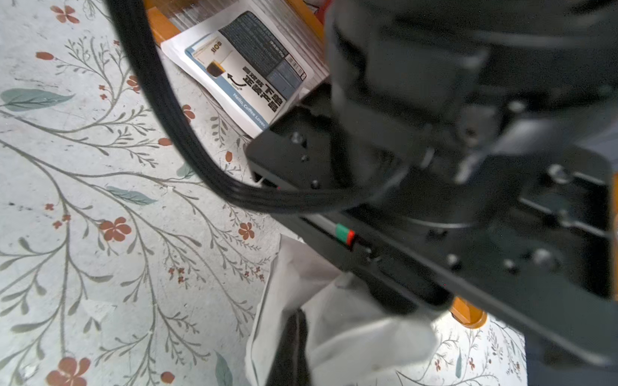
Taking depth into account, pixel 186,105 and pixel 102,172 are 7.9 cm apart.
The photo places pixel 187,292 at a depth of 17.8 cm.
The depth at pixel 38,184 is 14.7 cm.
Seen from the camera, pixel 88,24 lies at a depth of 18.2 cm.
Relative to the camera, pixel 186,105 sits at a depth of 21.2 cm.
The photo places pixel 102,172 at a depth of 16.6 cm.
